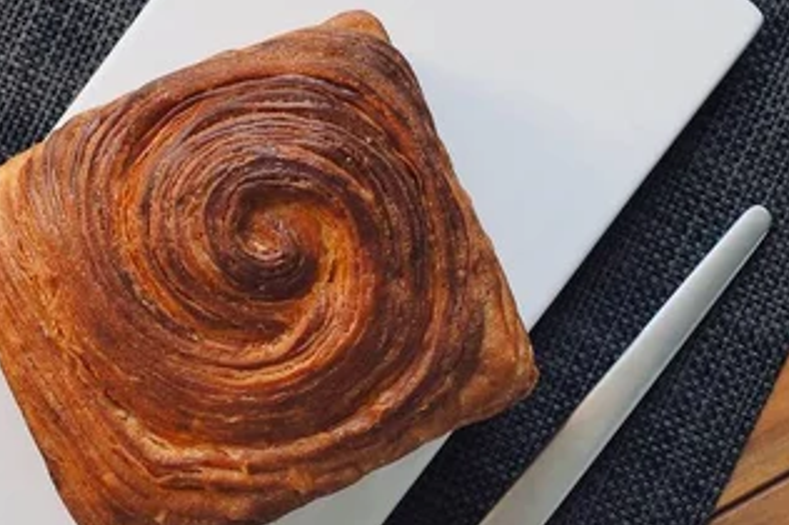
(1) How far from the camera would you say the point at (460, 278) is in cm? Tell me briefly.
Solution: Looks like 63.5 cm.
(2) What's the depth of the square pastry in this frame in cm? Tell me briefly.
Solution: Estimated at 62.2 cm.
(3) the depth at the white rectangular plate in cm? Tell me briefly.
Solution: Somewhere near 69.9 cm.
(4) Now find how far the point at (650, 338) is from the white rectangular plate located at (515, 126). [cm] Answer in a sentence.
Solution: I'd say 6.8 cm.
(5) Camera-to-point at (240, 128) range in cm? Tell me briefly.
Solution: 62.7 cm or so.
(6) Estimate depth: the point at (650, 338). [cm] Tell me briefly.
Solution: Around 70.7 cm.
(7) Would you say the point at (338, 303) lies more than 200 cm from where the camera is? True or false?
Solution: false
